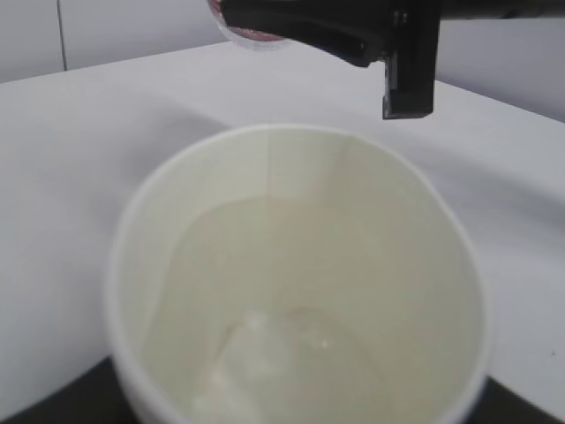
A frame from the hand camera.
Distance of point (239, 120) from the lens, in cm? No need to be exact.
Approximately 38 cm.
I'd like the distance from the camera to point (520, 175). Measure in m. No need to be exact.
Approximately 0.38 m.
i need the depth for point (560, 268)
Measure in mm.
Approximately 271 mm.
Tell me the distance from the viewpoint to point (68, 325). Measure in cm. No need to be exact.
Approximately 18 cm.
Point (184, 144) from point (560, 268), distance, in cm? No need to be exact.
Approximately 26 cm.
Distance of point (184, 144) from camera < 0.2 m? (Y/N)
N.
